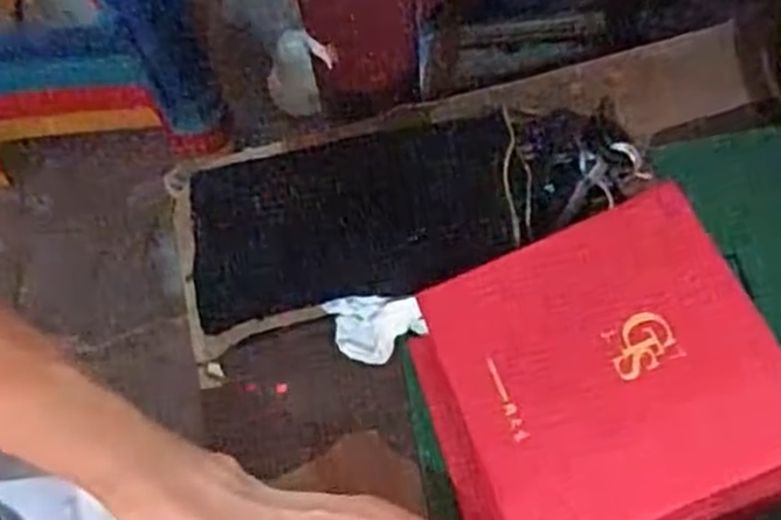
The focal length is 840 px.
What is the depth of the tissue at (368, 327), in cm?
45.8
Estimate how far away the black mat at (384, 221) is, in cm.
48.1
